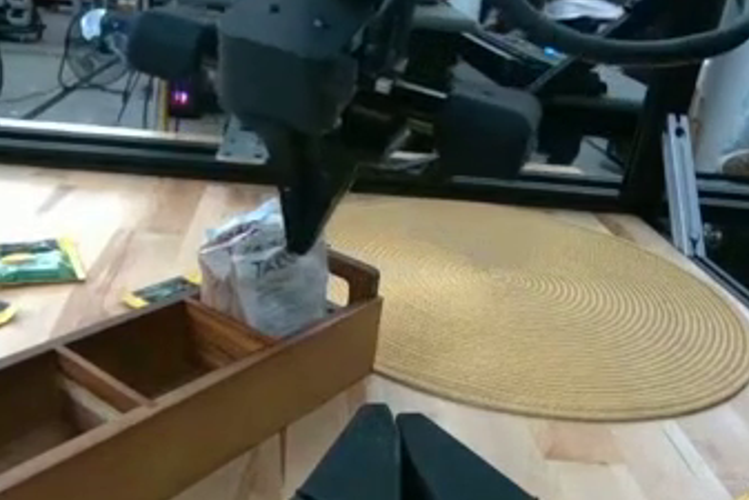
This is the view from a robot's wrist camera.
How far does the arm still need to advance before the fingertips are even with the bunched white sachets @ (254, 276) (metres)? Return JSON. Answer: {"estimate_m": 0.254}
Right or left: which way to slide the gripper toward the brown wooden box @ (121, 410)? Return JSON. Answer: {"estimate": "left"}
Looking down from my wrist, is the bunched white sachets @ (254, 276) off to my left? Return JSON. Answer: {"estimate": true}
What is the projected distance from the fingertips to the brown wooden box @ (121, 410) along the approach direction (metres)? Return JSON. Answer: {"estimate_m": 0.176}
